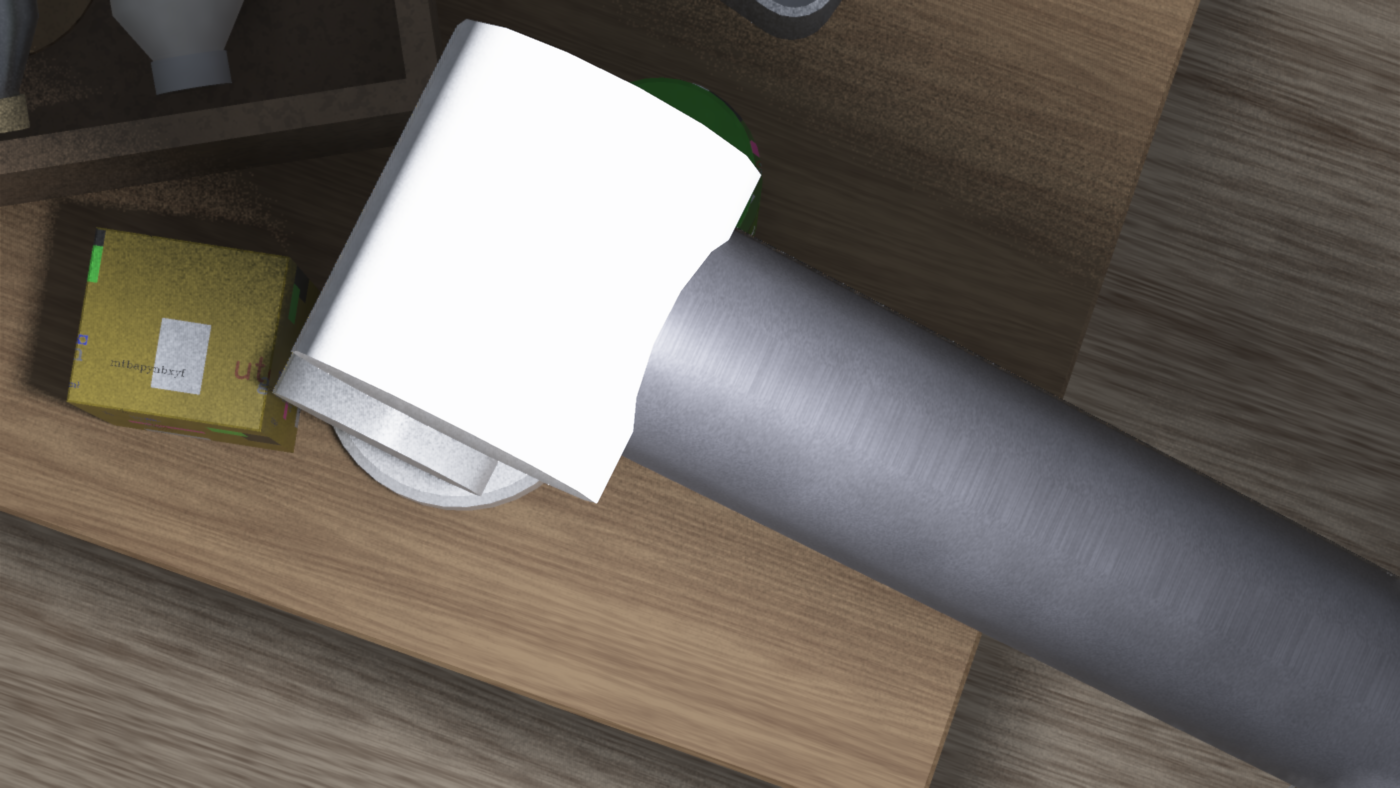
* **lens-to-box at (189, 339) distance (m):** 1.36
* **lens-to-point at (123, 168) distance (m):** 1.43
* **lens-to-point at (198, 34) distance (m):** 1.42
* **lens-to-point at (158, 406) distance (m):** 1.35
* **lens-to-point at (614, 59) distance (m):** 1.48
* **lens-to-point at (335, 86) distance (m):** 1.48
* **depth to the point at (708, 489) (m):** 0.90
